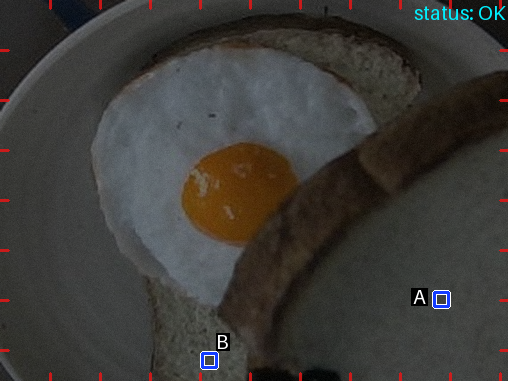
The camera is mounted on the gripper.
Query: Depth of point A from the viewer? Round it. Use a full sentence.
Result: The z-distance from the camera to point A is 18 cm.
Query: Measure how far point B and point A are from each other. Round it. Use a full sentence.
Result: The distance separating point B and point A is roughly 14 cm.
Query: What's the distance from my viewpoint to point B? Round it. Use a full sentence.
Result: The depth at point B is 30 cm.
